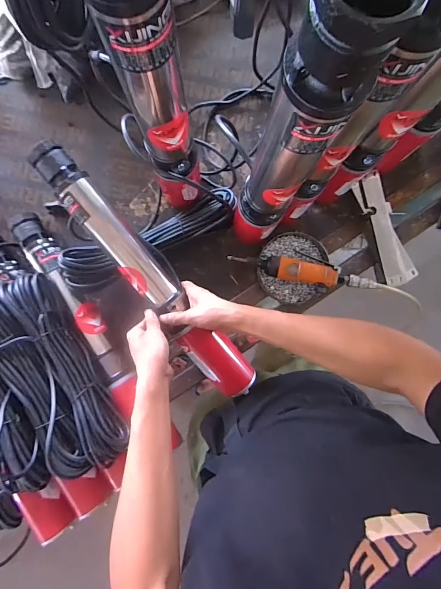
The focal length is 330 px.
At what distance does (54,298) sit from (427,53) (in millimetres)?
604

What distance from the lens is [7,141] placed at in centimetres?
69.3

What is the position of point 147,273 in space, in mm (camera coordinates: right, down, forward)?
(-125, -37, 574)

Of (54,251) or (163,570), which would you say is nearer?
(163,570)

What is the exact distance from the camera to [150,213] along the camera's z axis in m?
0.69

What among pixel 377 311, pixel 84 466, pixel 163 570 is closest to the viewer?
pixel 163 570

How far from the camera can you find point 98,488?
1.996 feet

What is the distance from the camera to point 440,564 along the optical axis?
0.20 m

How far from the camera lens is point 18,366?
1.859 feet

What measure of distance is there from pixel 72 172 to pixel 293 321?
411 millimetres

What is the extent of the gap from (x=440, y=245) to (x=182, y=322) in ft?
4.96

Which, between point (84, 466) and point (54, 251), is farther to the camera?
point (54, 251)

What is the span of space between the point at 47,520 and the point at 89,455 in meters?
0.20

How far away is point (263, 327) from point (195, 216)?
269mm

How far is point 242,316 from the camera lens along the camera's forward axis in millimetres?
508

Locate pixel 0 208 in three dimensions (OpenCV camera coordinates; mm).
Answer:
(-451, -175, 682)

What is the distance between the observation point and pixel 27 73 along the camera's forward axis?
66.5 cm

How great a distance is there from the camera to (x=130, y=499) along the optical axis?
419 mm

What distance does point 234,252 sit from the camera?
0.68 metres

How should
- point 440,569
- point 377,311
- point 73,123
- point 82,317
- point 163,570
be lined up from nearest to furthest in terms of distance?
point 440,569
point 163,570
point 82,317
point 73,123
point 377,311

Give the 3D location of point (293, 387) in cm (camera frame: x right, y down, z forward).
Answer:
(12.8, 16.4, 58.8)

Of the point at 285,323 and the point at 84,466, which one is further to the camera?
the point at 84,466

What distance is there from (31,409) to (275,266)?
492 mm
